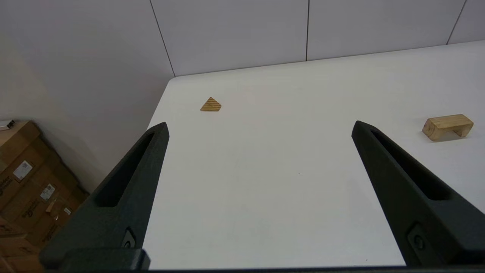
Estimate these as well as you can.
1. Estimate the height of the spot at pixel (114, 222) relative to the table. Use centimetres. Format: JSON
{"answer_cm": 26.1}
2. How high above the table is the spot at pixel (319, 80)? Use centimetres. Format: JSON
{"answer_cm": 0.0}
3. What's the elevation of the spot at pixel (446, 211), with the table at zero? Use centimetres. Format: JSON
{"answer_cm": 25.2}
